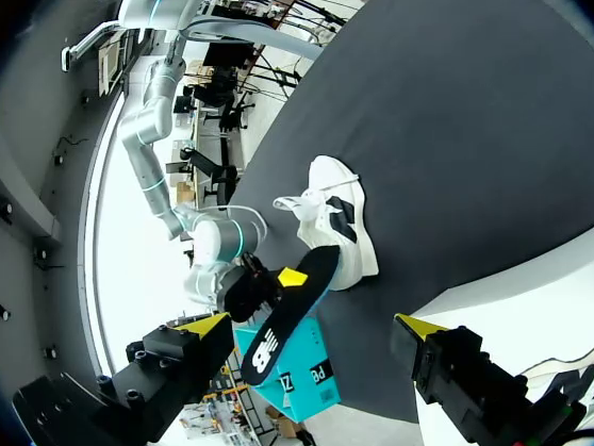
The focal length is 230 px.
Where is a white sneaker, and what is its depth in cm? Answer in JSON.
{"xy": [330, 207], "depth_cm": 42.4}
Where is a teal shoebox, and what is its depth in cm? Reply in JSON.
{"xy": [299, 386], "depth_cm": 49.7}
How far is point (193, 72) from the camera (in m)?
2.55
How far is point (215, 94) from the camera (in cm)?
268.4
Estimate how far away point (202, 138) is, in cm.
378.9
